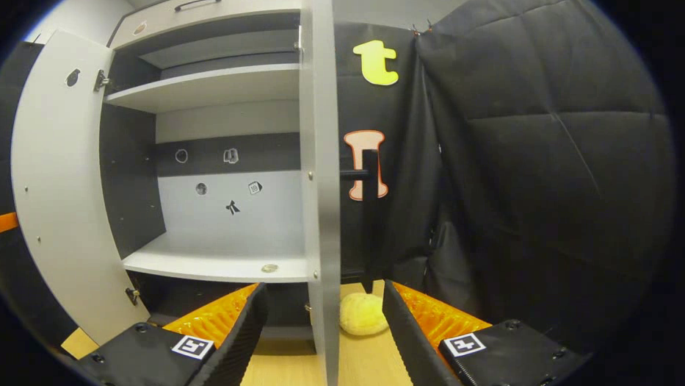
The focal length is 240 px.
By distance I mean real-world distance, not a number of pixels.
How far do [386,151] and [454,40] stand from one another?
0.558 m

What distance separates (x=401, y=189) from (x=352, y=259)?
367 millimetres

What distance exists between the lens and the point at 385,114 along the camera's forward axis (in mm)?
858

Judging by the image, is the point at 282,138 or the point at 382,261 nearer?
the point at 282,138

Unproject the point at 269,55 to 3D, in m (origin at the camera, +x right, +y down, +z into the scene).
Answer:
(-0.157, -0.348, 0.426)

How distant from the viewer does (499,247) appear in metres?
0.618

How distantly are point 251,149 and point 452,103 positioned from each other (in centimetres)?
69.2

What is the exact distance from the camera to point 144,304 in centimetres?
38.8

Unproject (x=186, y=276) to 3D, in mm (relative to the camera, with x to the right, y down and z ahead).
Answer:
(-278, 174, 336)

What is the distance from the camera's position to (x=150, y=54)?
29.8 centimetres

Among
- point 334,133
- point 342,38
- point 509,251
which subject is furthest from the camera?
point 342,38

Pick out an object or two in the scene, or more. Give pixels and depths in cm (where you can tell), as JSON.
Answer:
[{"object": "wooden floor", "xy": [294, 381]}, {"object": "yellow plush ball", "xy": [361, 314], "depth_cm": 56.8}]

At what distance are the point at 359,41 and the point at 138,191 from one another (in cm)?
98.8

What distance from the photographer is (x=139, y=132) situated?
13.92 inches

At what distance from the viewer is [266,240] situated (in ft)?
1.681

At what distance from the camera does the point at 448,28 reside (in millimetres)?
605

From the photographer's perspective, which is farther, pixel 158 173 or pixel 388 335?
pixel 388 335

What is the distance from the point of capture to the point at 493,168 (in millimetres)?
607
